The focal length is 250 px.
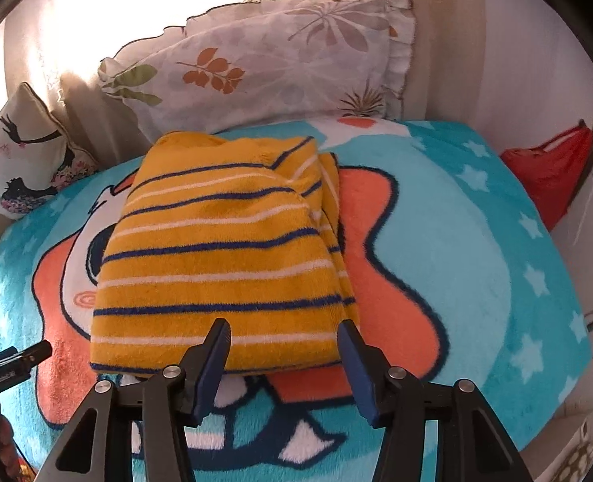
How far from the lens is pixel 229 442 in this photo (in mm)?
123

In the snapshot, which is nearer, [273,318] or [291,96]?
[273,318]

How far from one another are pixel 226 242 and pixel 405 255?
154mm

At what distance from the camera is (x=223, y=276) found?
15.1 centimetres

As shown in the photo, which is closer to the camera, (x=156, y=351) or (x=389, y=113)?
(x=156, y=351)

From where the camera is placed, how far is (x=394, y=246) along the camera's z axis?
0.703 feet

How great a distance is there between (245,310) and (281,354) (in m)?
0.035

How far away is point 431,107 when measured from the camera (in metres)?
0.368

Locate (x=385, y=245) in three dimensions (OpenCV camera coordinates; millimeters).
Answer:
(81, 3, 215)

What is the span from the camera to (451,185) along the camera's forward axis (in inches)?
10.31

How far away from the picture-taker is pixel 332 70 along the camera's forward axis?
0.942ft

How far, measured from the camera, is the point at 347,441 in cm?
12.3

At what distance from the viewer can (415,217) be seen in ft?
0.760

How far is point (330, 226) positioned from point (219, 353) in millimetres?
137

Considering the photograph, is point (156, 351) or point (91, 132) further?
point (91, 132)

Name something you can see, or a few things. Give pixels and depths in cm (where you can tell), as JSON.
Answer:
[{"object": "teal cartoon blanket", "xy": [487, 272], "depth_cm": 18.9}, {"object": "red bag", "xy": [555, 172]}, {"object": "floral leaf-print pillow", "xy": [271, 60], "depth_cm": 26.3}]

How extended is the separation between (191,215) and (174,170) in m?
0.068

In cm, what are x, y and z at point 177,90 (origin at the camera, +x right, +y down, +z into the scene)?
(-16.3, -21.7, 27.0)
